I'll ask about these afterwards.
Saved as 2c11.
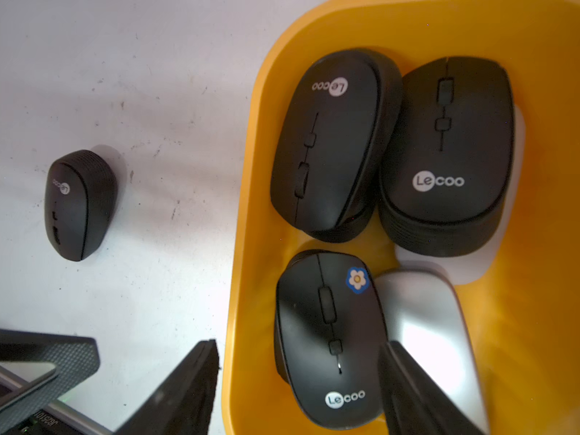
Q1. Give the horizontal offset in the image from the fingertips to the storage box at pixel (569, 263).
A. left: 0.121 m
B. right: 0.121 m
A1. B

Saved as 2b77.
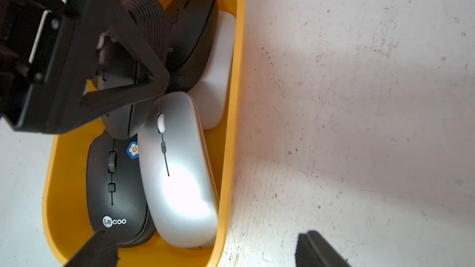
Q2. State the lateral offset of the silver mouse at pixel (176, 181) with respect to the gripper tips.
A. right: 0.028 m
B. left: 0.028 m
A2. B

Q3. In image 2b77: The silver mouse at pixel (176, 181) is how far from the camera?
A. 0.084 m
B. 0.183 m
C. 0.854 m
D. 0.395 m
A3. B

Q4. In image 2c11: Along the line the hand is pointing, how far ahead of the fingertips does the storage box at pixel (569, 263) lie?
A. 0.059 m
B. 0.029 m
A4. B

